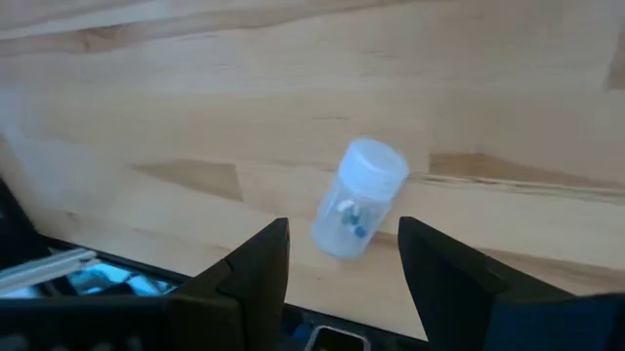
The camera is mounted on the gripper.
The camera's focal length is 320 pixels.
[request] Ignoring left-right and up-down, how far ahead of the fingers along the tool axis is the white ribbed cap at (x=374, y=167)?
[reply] That'd be 0.065m.
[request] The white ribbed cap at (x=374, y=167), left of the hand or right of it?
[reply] Right, no doubt.
